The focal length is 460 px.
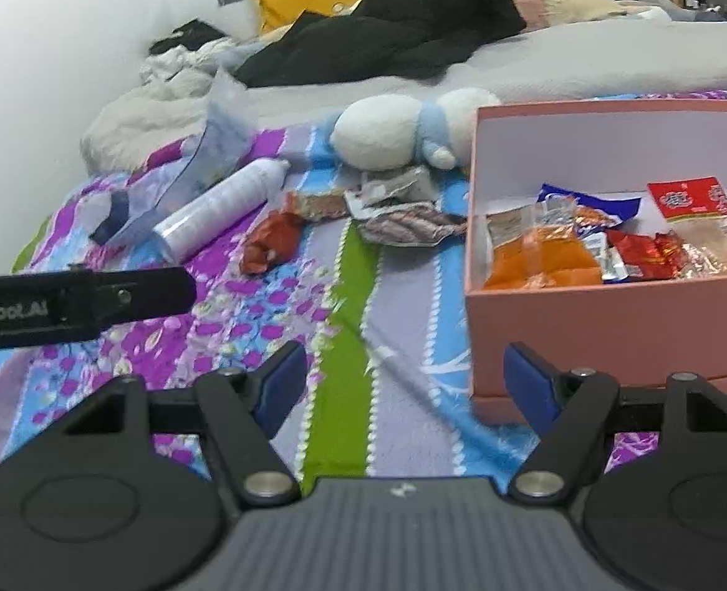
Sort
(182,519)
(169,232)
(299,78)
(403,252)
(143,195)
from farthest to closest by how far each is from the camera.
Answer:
(299,78) > (143,195) > (169,232) > (403,252) > (182,519)

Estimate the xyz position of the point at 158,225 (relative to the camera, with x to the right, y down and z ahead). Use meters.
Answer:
(-0.258, -0.081, 0.536)

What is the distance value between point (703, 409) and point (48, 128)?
1.68 m

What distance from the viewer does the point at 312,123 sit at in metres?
0.70

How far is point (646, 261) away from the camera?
1.168 feet

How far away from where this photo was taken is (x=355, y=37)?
80.6 cm

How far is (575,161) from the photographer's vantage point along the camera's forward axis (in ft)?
1.50

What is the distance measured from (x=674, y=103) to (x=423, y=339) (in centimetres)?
36.7

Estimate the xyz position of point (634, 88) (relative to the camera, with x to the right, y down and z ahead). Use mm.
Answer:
(431, -322, 594)

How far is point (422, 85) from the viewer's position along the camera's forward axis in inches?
29.63

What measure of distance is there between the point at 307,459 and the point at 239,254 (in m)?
0.31

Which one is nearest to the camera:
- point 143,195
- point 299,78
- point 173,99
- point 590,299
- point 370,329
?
point 590,299

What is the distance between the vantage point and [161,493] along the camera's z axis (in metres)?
0.06

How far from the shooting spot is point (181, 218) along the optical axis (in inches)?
21.44

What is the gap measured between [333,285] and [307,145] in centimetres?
30.1

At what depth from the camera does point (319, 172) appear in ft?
2.16

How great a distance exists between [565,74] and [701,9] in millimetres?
1616

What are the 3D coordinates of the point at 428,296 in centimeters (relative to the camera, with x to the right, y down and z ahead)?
(5.9, 0.1, 41.8)

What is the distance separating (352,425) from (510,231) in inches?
7.96

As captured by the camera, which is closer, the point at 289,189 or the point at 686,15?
the point at 289,189

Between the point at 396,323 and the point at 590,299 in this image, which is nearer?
the point at 590,299

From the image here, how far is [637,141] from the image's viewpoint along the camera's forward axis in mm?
421

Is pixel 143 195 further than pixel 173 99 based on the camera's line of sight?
No
